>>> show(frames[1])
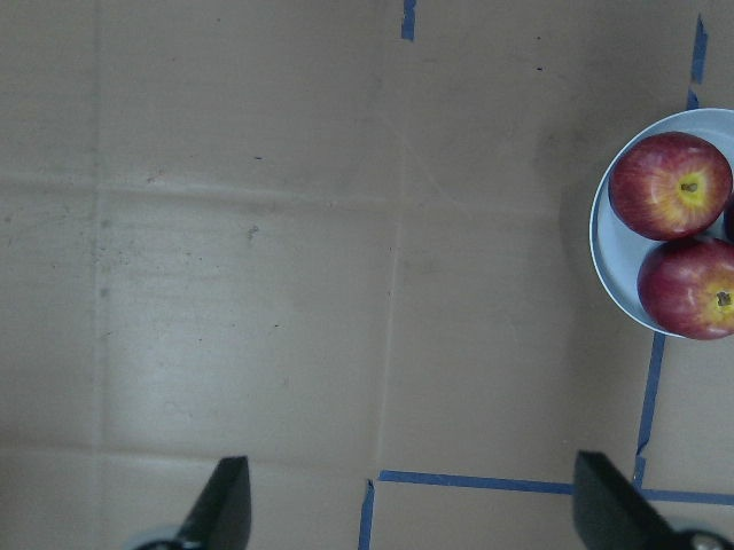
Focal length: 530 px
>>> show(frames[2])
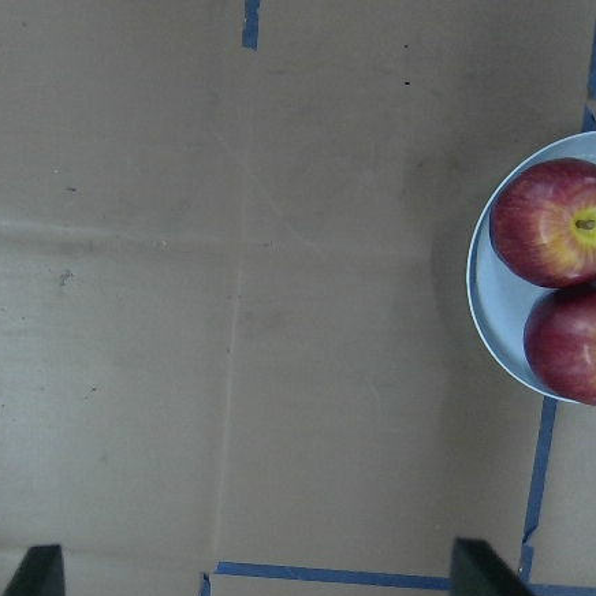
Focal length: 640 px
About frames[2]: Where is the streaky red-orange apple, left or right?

right

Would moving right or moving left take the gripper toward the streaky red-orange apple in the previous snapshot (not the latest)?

right

